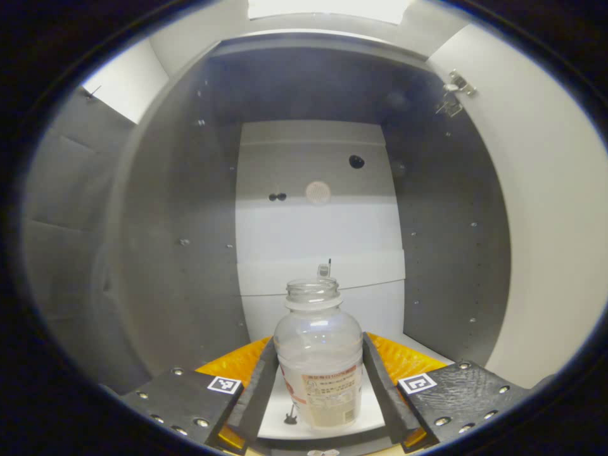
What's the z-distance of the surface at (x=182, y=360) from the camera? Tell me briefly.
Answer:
The surface at (x=182, y=360) has a depth from the camera of 125 mm.
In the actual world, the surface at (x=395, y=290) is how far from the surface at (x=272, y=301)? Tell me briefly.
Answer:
The surface at (x=395, y=290) and the surface at (x=272, y=301) are 243 mm apart.
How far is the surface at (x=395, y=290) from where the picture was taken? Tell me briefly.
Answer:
Measured from the camera, the surface at (x=395, y=290) is 359 mm away.
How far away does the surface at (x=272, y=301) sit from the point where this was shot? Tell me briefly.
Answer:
The camera sees the surface at (x=272, y=301) at a depth of 350 mm.
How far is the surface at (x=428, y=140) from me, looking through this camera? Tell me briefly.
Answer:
In camera coordinates, the surface at (x=428, y=140) has a depth of 257 mm.
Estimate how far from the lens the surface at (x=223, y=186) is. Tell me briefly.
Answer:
From the lens, the surface at (x=223, y=186) is about 309 mm away.
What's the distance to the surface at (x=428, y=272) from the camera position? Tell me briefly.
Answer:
Seen from the camera, the surface at (x=428, y=272) lies at a depth of 290 mm.
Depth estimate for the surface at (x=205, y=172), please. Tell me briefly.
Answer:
The camera sees the surface at (x=205, y=172) at a depth of 239 mm.
